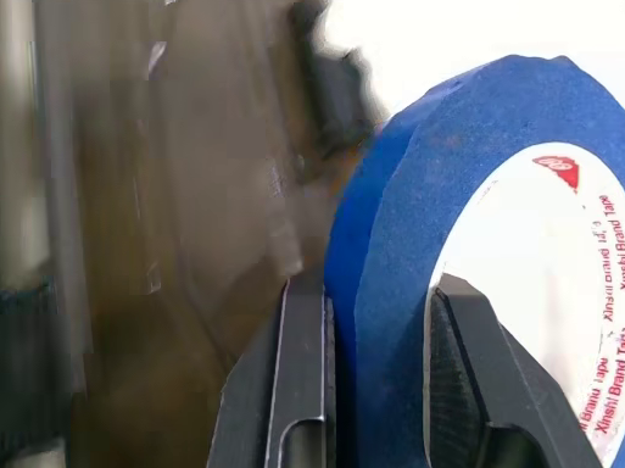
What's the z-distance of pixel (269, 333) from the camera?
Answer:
Its depth is about 0.073 m.
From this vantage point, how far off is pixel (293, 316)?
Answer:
I'd estimate 0.076 m.
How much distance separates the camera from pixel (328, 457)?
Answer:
Maybe 0.063 m.
